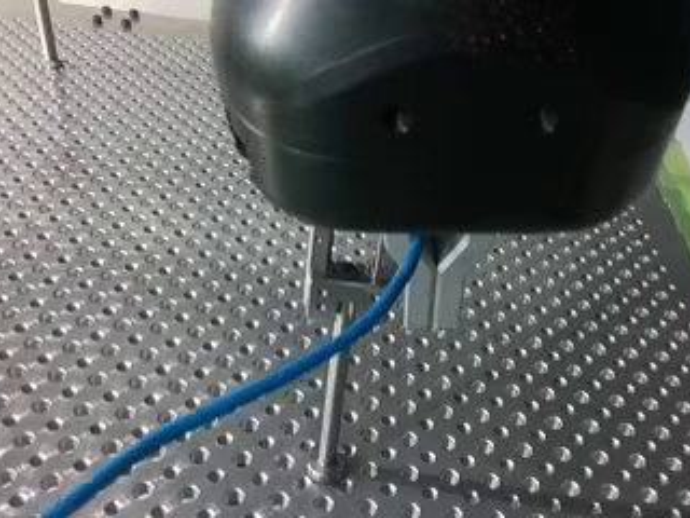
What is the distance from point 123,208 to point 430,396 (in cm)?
25.1

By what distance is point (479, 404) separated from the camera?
0.352 meters

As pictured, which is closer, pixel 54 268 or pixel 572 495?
pixel 572 495

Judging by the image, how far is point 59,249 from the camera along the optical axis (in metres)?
0.425

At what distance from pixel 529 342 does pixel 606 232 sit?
153 mm

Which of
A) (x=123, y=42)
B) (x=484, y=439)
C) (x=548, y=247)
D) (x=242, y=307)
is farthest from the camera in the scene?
(x=123, y=42)

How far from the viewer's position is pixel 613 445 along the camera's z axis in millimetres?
340

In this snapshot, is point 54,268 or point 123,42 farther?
point 123,42

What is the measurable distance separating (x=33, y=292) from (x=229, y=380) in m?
0.133

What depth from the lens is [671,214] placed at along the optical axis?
0.529m

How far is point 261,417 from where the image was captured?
1.090 ft

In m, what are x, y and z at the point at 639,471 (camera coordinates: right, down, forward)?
(0.151, 0.109, 0.326)

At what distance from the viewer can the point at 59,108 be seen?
564mm

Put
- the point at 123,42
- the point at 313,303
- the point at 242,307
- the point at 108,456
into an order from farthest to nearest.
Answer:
the point at 123,42, the point at 242,307, the point at 108,456, the point at 313,303

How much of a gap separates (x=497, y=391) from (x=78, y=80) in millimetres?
466

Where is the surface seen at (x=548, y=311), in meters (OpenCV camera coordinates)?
(0.132, 0.034, 0.418)

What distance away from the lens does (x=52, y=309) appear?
14.93 inches

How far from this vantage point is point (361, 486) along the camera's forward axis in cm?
30.5

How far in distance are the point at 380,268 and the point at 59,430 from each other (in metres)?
0.186

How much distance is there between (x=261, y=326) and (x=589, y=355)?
0.650 ft

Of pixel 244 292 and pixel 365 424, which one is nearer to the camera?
pixel 365 424

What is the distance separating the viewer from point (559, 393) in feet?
1.189

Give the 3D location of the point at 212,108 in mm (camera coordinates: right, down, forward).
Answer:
(-116, -132, 590)
